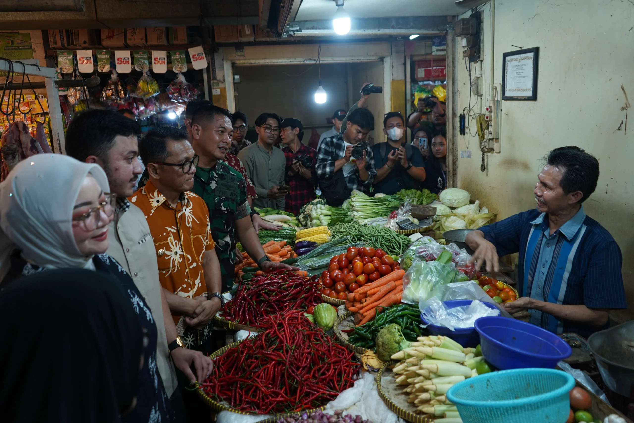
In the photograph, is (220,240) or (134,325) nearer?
(134,325)

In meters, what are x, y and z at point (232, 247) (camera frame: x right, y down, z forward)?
(-0.70, 0.30, 3.70)

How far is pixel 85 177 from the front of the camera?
1.22m

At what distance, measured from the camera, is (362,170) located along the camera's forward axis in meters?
6.13

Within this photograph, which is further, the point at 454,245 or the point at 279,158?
the point at 279,158

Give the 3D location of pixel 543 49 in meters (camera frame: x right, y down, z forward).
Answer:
(2.10, -1.50, 4.14)

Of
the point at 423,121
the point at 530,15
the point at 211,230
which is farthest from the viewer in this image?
the point at 423,121

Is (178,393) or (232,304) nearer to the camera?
(178,393)

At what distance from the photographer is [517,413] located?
4.57ft

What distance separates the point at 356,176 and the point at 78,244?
17.0 ft

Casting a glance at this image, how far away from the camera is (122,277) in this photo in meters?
1.64

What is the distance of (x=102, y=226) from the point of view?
128 cm

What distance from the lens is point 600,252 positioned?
2654 millimetres

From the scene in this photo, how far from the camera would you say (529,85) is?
438 centimetres

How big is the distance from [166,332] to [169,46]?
21.7 feet

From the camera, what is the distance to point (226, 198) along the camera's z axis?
3520mm

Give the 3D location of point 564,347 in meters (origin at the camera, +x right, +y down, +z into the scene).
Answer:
(1.04, 0.57, 1.87)

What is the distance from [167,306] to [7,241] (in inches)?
53.6

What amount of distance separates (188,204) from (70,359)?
1.85m

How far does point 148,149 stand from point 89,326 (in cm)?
179

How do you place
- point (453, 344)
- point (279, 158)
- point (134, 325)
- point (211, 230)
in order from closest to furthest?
point (134, 325), point (453, 344), point (211, 230), point (279, 158)

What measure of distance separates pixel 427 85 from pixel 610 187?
565cm

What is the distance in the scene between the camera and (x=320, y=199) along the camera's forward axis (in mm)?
6324
